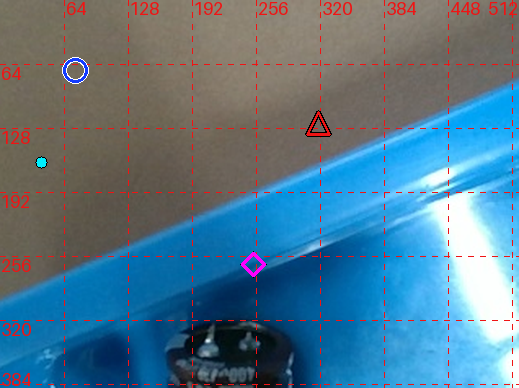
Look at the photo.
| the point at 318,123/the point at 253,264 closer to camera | The point at 253,264. |
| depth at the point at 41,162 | 16 cm. |
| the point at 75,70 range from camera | 15 cm. |
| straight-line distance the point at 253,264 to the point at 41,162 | 6 cm. |
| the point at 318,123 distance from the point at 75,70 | 6 cm. |
